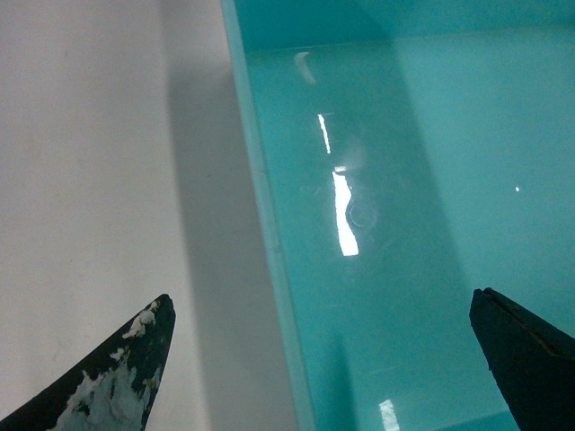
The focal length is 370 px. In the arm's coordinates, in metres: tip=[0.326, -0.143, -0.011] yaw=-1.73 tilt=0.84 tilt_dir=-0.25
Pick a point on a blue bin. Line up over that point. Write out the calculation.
Blue bin: at (403, 180)
Where the gripper would land: (293, 318)
Offset right in the picture ≈ 0.064 m
Offset up in the picture ≈ 0.075 m
Picture right, in the arm's axes = (cos(yaw), sin(yaw)) = (cos(-1.73), sin(-1.73)) = (-0.159, -0.987)
Picture up, in the arm's axes = (-sin(yaw), cos(yaw)) = (0.987, -0.159)
Move = offset right * picture right + offset up * picture up = 0.064 * (-0.159, -0.987) + 0.075 * (0.987, -0.159) = (0.064, -0.075) m
Goal = tip + move = (0.326, -0.143) + (0.064, -0.075) = (0.390, -0.218) m
Distance to move = sqrt(0.064^2 + (-0.075)^2) = 0.099 m
Lined up to begin with (within 0.02 m)? 0.099 >= 0.02, so no
